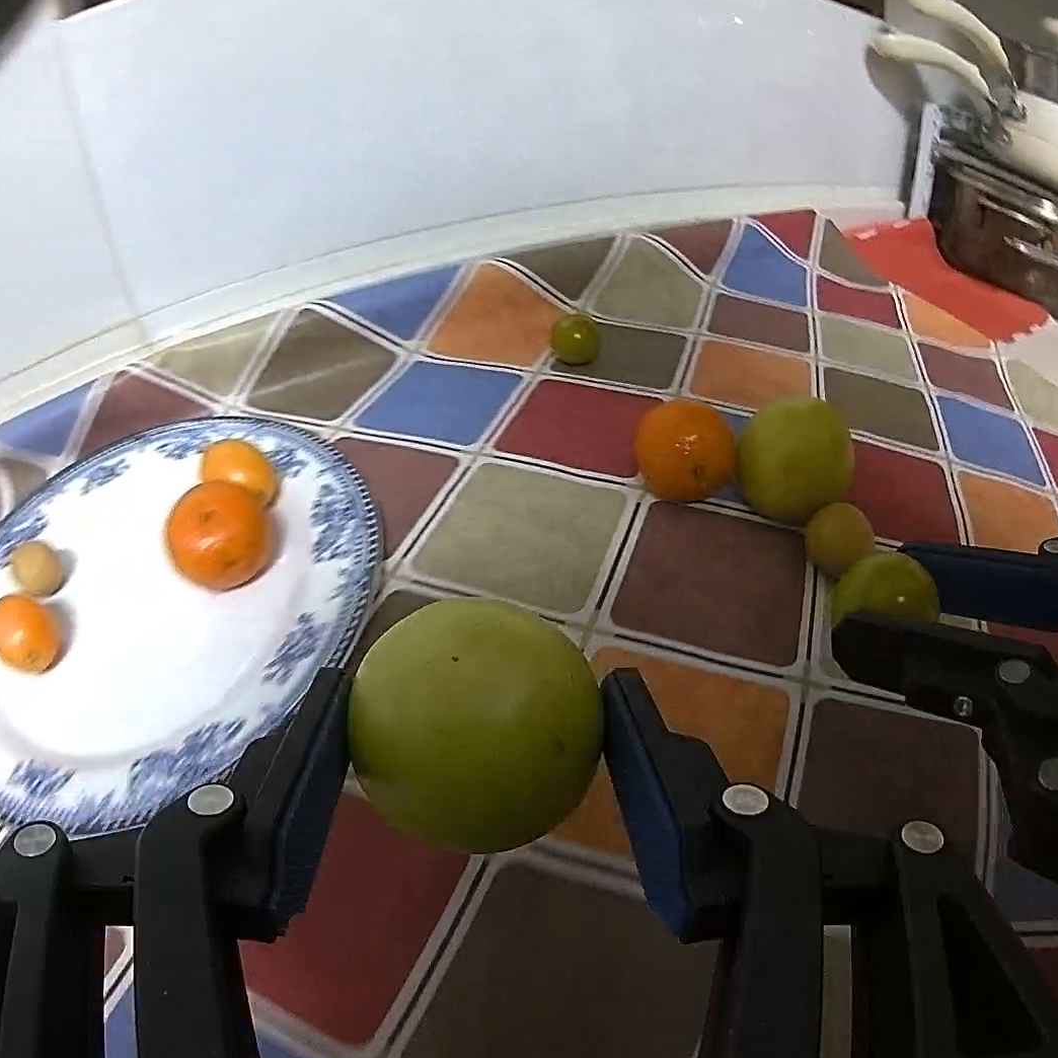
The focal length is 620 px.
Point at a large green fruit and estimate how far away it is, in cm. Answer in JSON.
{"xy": [476, 728], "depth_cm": 9.9}
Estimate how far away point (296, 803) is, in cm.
7.9
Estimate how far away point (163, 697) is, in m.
0.191
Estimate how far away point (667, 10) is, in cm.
30.1
